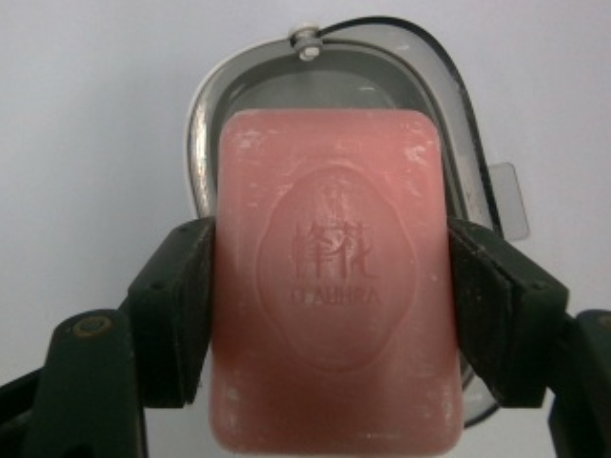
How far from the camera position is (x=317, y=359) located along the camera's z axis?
75mm

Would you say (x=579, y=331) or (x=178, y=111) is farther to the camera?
(x=178, y=111)

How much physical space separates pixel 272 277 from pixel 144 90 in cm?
14.3

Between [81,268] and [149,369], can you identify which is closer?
[149,369]

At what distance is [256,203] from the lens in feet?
0.258

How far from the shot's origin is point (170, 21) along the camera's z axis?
182 millimetres

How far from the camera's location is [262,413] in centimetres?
7.5

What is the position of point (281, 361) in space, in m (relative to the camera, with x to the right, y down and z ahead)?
(-0.004, 0.024, 0.075)

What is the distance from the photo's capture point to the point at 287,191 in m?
0.078

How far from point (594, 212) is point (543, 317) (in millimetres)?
132

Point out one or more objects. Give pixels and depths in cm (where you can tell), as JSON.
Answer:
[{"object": "pink soap bar", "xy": [335, 277], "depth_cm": 7.6}, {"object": "open soap dish", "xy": [453, 124]}]

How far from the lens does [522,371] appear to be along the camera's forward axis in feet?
0.223

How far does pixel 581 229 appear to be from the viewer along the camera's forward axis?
0.169m

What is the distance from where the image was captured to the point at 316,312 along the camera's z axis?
0.247ft

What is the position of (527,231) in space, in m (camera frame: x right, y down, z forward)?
(0.089, 0.001, 0.169)

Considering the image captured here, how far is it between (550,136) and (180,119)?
156 millimetres

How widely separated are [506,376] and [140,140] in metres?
0.167
